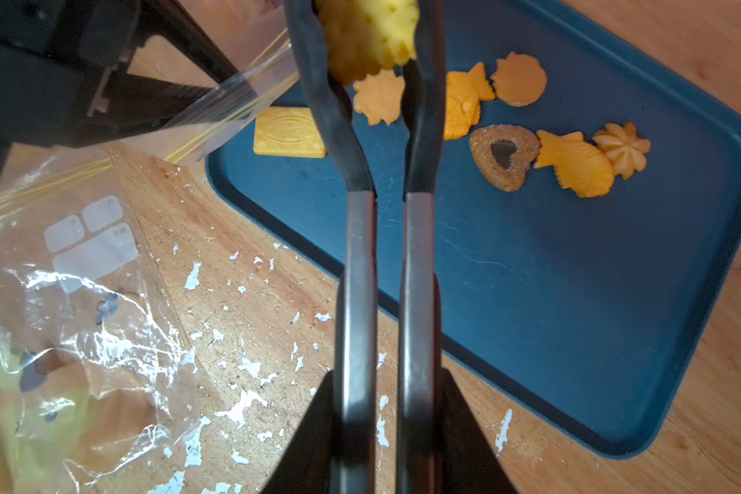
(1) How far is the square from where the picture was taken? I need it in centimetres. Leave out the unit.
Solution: 25.1
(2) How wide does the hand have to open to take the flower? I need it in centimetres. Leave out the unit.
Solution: 2.9
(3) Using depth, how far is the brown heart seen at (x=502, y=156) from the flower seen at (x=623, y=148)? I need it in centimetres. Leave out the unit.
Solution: 9.4
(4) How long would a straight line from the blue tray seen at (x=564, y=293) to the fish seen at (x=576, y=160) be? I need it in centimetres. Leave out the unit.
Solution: 9.5
